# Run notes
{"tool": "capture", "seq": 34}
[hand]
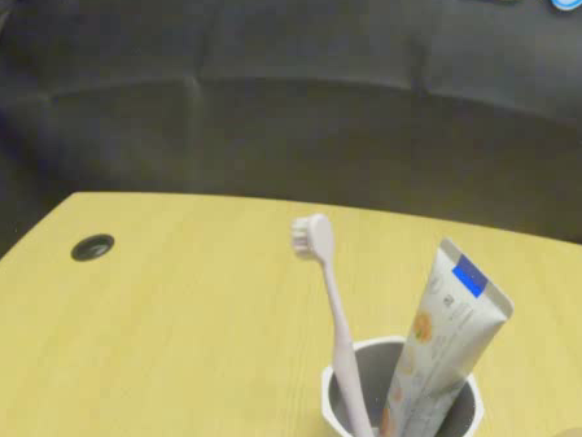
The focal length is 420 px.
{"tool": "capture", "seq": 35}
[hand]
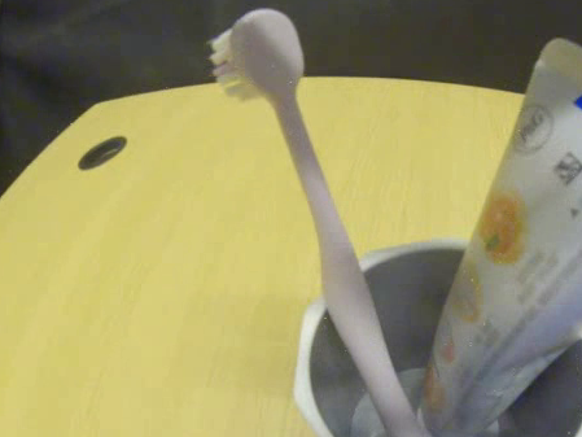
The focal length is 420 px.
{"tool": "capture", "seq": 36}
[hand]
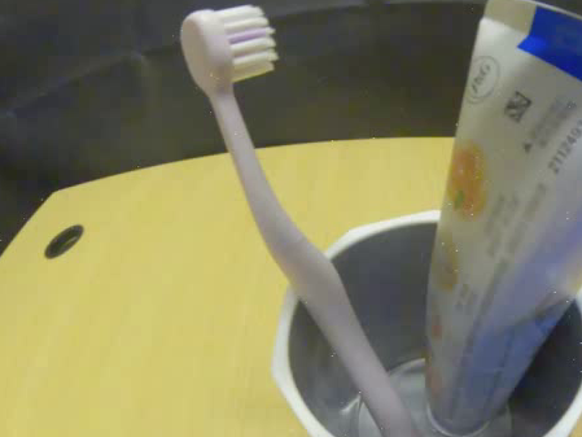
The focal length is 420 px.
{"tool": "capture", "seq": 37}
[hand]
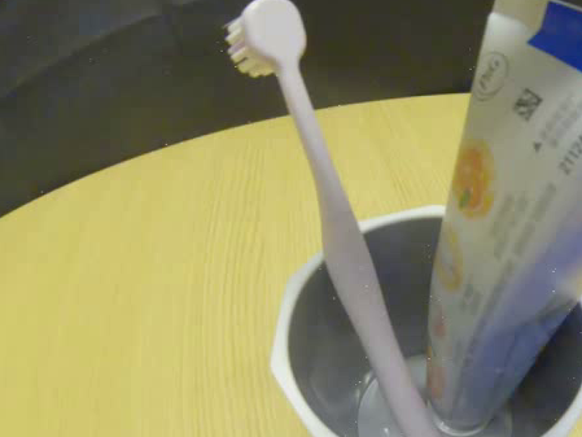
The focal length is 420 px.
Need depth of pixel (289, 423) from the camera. ~185 mm
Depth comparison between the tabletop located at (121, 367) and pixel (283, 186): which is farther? pixel (283, 186)
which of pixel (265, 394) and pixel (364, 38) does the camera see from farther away pixel (364, 38)
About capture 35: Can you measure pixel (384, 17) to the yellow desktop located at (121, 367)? ~447 mm
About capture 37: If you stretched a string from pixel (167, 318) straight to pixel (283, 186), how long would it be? ~157 mm
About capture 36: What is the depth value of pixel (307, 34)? ~449 mm
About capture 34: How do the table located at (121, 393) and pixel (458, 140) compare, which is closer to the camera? the table located at (121, 393)
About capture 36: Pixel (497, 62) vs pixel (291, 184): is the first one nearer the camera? yes
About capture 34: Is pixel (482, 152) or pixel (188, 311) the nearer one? pixel (188, 311)
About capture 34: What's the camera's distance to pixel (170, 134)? ~620 mm
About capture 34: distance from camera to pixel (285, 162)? ~600 mm
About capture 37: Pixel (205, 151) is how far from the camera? ~468 mm
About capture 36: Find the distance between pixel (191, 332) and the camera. ~271 mm
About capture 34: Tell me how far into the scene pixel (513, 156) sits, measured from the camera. ~503 mm
